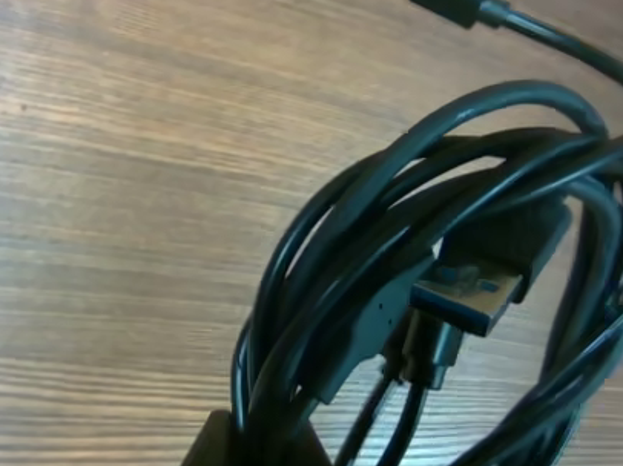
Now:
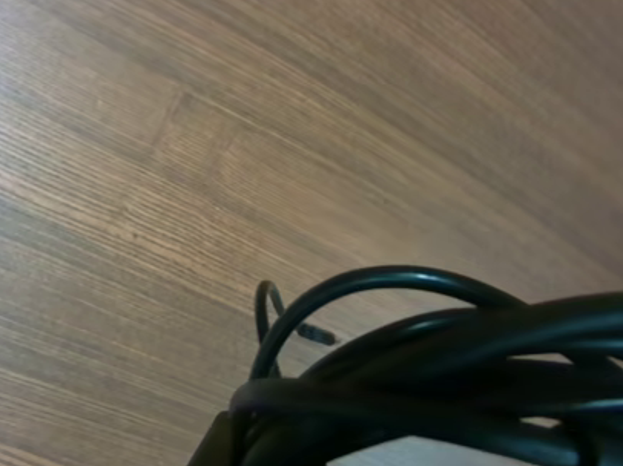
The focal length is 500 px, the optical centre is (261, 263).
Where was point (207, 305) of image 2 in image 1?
[129, 164]
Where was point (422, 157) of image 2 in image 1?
out of view
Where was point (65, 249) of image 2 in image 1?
out of view
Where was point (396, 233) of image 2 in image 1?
[318, 35]
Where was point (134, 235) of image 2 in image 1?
[22, 106]
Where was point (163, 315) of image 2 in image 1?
[84, 186]
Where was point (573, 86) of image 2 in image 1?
out of view
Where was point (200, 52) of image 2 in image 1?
out of view
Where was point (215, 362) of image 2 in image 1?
[156, 222]
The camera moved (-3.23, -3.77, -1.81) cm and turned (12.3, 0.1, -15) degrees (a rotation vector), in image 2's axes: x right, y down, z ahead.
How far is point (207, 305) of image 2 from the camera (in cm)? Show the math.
Same point in image 1: (129, 164)
Lens distortion: small
Without the rotation = (129, 164) rotated by (-12.3, -0.1, 15) degrees = (147, 241)
Disparity in y = 241 − 305 = -64 px
Pixels from centre = 241 − 263 = -22 px
Depth = (focal length × move down − pixels from centre × move ahead) ÷ disparity = (500 × (-3.77) − (-22) × (-1.81)) ÷ (-64) = (-1885 − 39.82) ÷ (-64) = -1924.82 ÷ (-64) = 30.1 cm
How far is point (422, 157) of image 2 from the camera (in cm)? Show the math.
Same point in image 1: out of view, so can't triangulate
Estimated depth ≈ 34.1 cm
